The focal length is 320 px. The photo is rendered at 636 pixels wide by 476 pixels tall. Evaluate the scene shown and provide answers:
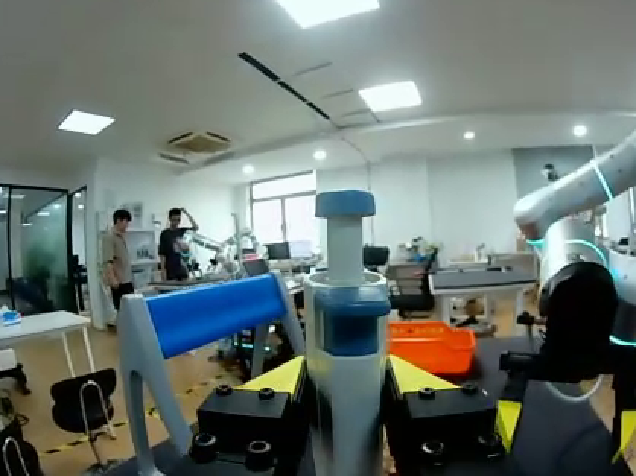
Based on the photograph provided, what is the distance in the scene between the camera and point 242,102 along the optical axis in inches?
127.22

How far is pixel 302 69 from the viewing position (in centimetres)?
265.6

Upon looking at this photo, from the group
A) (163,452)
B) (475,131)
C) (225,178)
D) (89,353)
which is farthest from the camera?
(225,178)

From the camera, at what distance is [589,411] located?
33.3 cm

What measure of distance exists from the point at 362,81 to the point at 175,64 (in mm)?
1800

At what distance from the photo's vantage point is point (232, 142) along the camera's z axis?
4.497 m

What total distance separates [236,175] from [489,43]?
15.750ft

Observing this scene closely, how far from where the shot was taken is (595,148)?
403.4 cm

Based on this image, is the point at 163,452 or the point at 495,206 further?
the point at 495,206

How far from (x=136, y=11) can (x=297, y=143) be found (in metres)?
3.168

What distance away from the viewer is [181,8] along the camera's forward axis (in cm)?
161.4

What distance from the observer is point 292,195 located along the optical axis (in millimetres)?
5982

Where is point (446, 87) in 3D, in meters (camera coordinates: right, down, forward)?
(1.356, -1.635, 3.016)

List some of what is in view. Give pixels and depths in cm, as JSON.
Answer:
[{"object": "pipette", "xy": [344, 383], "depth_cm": 8.3}]

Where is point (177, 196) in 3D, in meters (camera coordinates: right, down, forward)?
(-2.511, -0.724, 5.344)

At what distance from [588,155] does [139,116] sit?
6890 millimetres

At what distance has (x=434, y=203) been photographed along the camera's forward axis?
510.1cm

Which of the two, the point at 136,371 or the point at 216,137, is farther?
the point at 216,137
